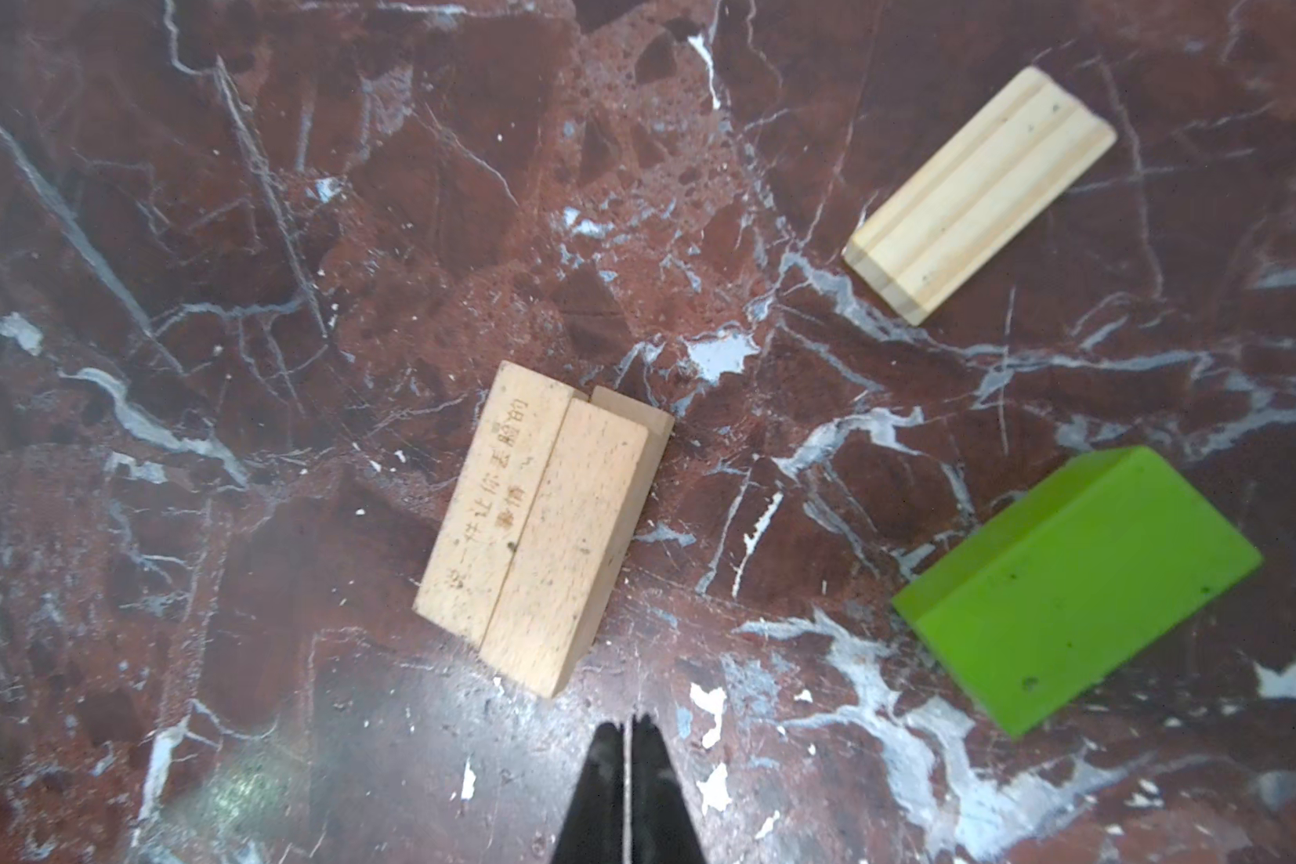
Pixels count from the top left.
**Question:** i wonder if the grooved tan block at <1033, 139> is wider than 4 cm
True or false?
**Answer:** false

